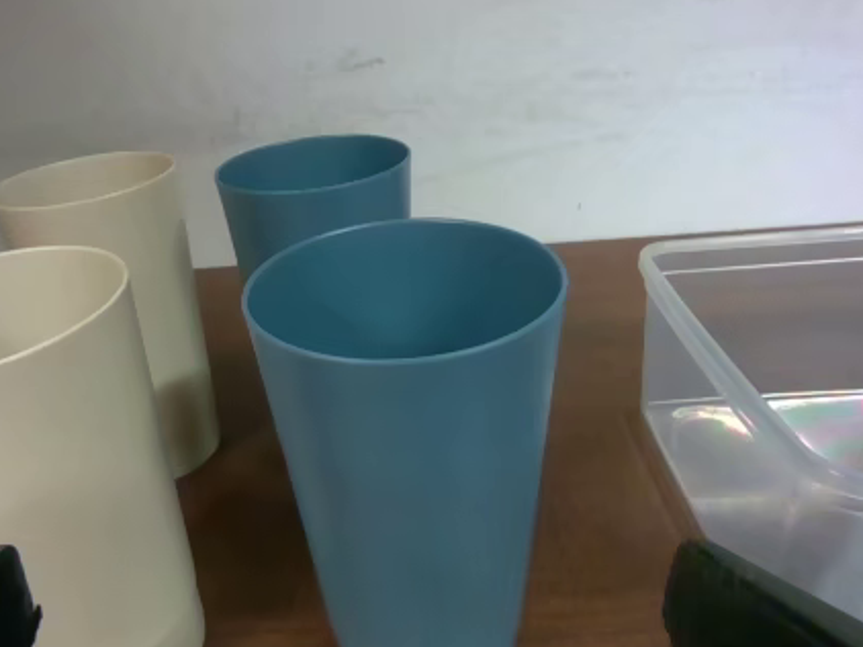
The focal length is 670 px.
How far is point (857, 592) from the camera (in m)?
0.230
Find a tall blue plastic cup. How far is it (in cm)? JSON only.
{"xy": [405, 310], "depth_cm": 24.0}
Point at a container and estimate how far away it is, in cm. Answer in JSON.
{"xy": [825, 402], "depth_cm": 37.6}
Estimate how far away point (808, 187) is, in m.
0.579
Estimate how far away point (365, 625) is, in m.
0.221
